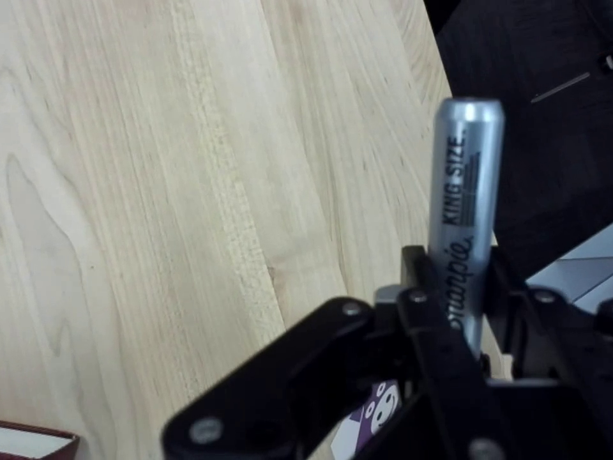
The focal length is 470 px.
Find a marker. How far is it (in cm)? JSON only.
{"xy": [468, 126], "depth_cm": 14.1}
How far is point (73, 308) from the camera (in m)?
0.257
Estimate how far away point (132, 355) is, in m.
0.262
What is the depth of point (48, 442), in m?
0.235
